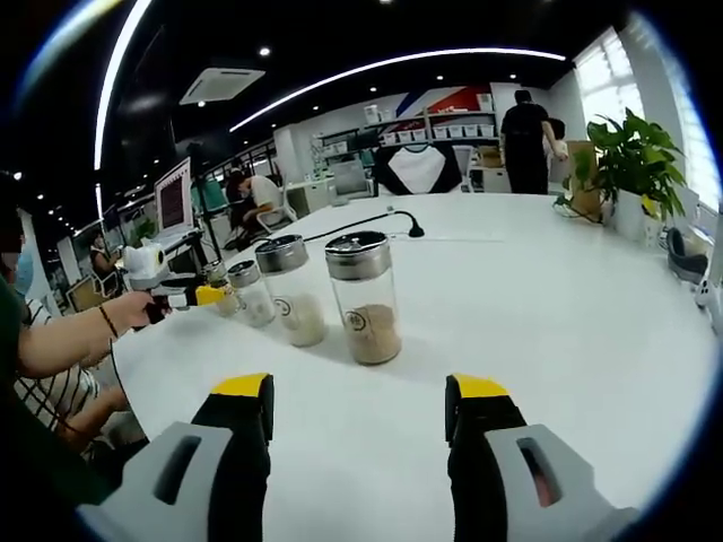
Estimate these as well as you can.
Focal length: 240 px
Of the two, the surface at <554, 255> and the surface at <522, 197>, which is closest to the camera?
The surface at <554, 255>.
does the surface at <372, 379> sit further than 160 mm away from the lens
Yes.
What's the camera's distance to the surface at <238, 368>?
About 243 mm.
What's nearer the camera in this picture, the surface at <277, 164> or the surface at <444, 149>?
The surface at <444, 149>.
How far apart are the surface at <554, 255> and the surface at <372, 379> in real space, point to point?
About 397 mm.
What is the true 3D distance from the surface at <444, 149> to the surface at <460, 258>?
About 1016 mm.
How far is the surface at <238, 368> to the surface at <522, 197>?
About 1059 mm.
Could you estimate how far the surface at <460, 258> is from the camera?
About 399 mm.
